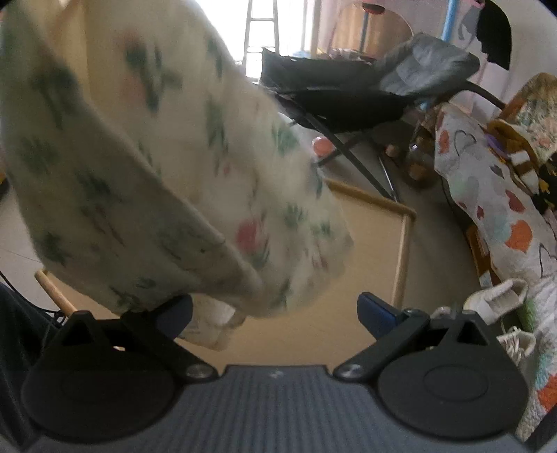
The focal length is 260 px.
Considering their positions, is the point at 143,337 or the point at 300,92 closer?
the point at 143,337

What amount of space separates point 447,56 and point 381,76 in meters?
0.344

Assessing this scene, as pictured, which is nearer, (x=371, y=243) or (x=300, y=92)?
(x=371, y=243)

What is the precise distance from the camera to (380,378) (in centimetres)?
4.9

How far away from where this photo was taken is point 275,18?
4.397ft

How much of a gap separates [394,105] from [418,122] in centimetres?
57.4

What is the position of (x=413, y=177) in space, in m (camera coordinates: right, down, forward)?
(0.651, -0.266, 1.086)

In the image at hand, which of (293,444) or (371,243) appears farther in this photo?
(371,243)

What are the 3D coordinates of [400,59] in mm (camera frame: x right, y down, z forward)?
(528, -730, 817)

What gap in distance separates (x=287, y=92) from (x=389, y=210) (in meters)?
0.482

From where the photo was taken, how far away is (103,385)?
0.135ft

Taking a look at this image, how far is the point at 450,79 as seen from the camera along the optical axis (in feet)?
1.804

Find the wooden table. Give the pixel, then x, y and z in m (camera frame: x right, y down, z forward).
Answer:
(383, 244), at (0.147, 0.014, 0.333)

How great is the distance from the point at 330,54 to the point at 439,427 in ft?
6.698

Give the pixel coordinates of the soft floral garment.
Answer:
(167, 181)

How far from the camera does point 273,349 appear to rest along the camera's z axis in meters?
0.243

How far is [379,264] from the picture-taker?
312mm

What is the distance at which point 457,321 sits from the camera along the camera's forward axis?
0.230ft

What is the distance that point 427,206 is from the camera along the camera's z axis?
1.042 m
